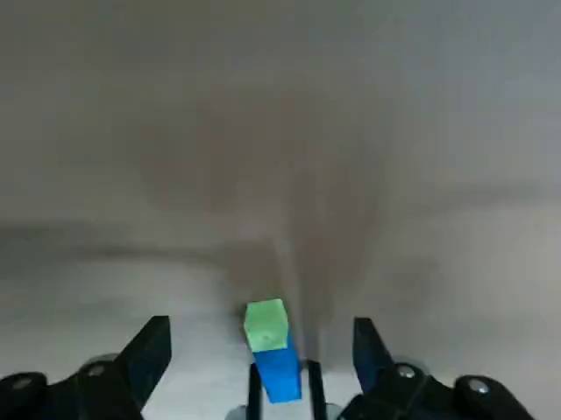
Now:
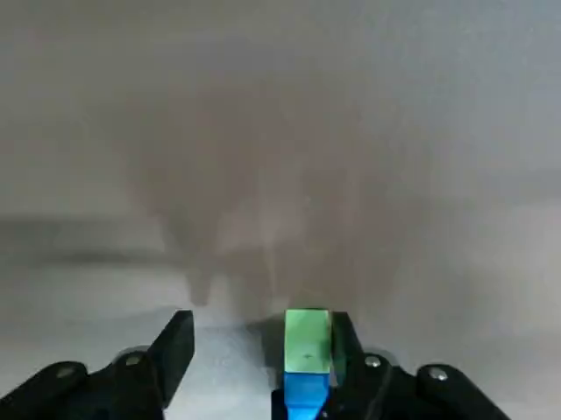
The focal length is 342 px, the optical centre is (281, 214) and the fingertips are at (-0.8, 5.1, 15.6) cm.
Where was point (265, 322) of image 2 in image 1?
[241, 307]
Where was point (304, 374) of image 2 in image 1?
[266, 351]
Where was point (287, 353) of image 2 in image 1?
[250, 337]
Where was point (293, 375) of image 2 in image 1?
[258, 354]
